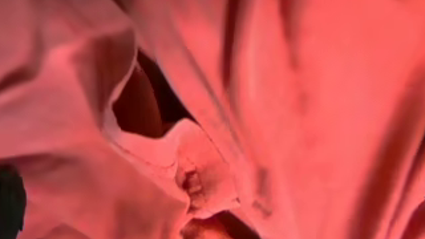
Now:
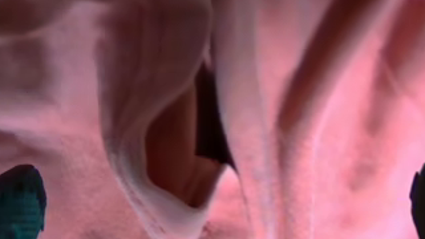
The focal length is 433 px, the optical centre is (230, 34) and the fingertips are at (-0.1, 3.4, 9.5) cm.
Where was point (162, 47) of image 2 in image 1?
[111, 59]
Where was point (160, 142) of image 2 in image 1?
[128, 114]
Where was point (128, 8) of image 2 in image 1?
[85, 44]
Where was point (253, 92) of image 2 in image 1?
[193, 70]
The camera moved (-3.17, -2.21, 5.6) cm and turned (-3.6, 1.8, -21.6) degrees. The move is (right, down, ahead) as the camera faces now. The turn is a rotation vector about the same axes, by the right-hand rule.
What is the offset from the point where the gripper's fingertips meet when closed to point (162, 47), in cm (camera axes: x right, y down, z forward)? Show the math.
Same point in image 1: (111, 59)
Lens distortion: small
With the camera's turn undone = (111, 59) rotated by (3.6, -1.8, 21.6) degrees = (101, -16)
Disparity in y = -16 - 47 = -63 px
Pixels from centre = -16 - 34 = -50 px
Depth = (focal length * move down - pixels from centre * move ahead) / disparity = (433 * (-2.21) - (-50) * 5.6) / (-63) = (-956.93 - (-280)) / (-63) = -676.93 / (-63) = 10.7 cm
Right of the camera = (x - centre x) * depth / focal length = (162 - 230) * 10.7 / 433 = -1.7 cm
Down from the camera = (y - centre y) * depth / focal length = (47 - 34) * 10.7 / 433 = 0.3 cm
From the fingertips = (right, down, depth) - fingertips = (-1.7, 0.3, 10.7) - (-0.1, 3.4, 9.5) = (-1.6, -3.1, 1.2) cm
Between the fingers? no
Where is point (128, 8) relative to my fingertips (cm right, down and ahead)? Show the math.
Same point in image 1: (85, 44)
Lens distortion: small
With the camera's turn undone = (85, 44) rotated by (3.6, -1.8, 21.6) degrees = (81, -40)
Disparity in y = -40 - 8 = -48 px
Pixels from centre = -40 - 34 = -74 px
Depth = (focal length * move down - pixels from centre * move ahead) / disparity = (433 * (-2.21) - (-74) * 5.6) / (-48) = (-956.93 - (-414.4)) / (-48) = -542.53 / (-48) = 11.3 cm
Right of the camera = (x - centre x) * depth / focal length = (128 - 230) * 11.3 / 433 = -2.7 cm
Down from the camera = (y - centre y) * depth / focal length = (8 - 34) * 11.3 / 433 = -0.7 cm
From the fingertips = (right, down, depth) - fingertips = (-2.7, -0.7, 11.3) - (-0.1, 3.4, 9.5) = (-2.6, -4.1, 1.8) cm
Between the fingers? no
